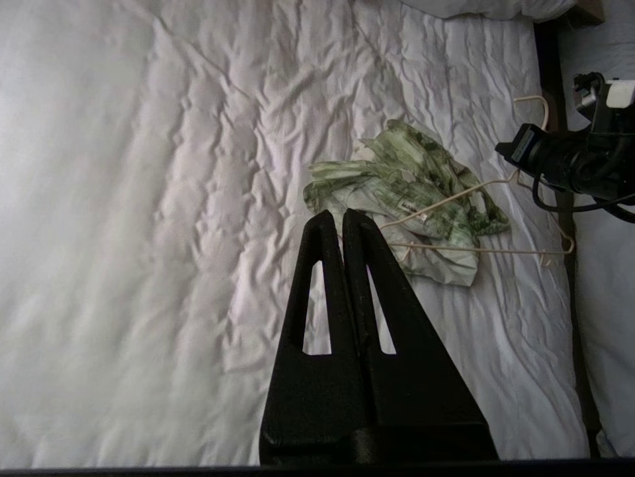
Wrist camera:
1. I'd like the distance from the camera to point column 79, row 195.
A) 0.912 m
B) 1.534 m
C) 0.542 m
C) 0.542 m
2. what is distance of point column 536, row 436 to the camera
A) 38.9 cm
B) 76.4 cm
B) 76.4 cm
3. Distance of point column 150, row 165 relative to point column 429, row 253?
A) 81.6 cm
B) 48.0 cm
B) 48.0 cm
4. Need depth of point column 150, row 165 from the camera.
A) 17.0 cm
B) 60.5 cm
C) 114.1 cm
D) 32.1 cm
B) 60.5 cm
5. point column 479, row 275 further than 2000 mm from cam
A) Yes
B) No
B) No
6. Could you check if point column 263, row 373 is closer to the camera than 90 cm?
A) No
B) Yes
B) Yes
